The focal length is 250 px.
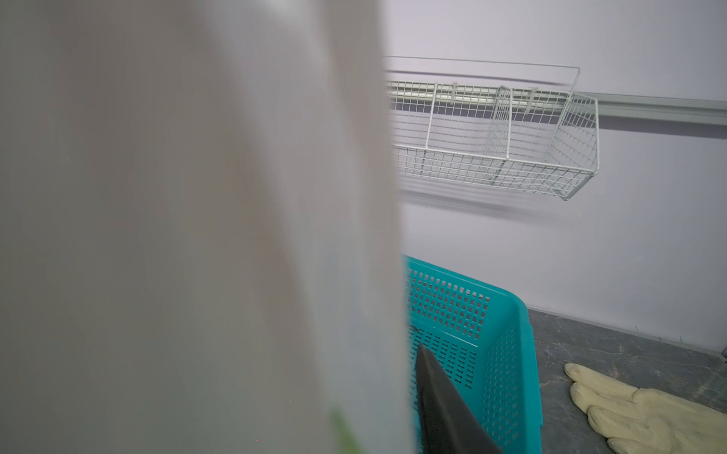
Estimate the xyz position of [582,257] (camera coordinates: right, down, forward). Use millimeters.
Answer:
(437, 74, 519)

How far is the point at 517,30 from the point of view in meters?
0.418

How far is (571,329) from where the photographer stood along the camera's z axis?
509 millimetres

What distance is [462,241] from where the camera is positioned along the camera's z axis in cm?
57.3

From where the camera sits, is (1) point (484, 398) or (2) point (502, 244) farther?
(2) point (502, 244)

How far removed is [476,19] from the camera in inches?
16.79

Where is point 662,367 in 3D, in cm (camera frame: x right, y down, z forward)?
(52.0, 24.7, 45.0)

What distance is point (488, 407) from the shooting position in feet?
1.117

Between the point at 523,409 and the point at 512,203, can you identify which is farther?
the point at 512,203

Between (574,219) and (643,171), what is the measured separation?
0.402 feet

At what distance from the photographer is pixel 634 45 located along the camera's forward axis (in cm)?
38.8

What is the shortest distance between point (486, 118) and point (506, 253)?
27.0cm

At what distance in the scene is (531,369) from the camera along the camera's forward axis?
304 mm

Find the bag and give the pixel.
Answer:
(197,235)

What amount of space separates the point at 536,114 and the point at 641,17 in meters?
0.171

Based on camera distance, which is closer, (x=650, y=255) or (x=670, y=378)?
(x=670, y=378)

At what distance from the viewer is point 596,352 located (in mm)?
468

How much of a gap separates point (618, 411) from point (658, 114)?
423 millimetres
